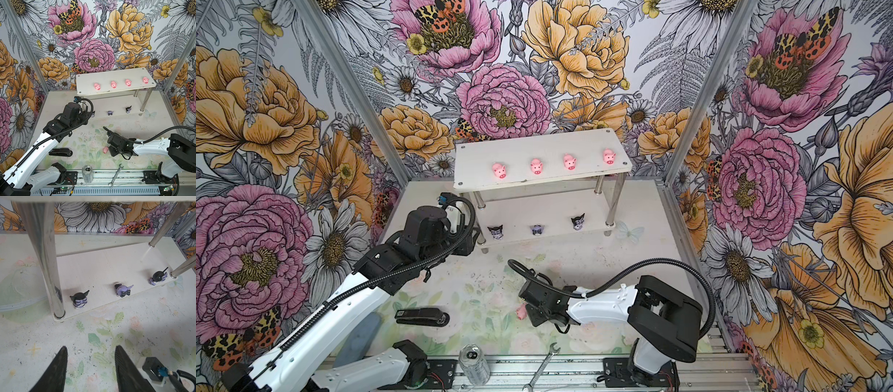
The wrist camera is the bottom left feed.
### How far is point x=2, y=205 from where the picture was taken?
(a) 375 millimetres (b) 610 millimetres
(a)

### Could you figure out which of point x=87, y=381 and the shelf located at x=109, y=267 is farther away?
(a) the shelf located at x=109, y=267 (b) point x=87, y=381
(a)

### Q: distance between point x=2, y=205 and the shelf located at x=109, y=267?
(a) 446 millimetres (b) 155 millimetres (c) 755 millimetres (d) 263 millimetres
(a)

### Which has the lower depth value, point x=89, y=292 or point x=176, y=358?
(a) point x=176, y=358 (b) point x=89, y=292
(b)

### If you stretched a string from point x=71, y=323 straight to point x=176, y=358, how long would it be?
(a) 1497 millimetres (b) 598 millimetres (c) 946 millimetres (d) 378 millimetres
(d)

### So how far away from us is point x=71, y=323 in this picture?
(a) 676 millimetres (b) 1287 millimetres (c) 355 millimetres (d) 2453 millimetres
(c)

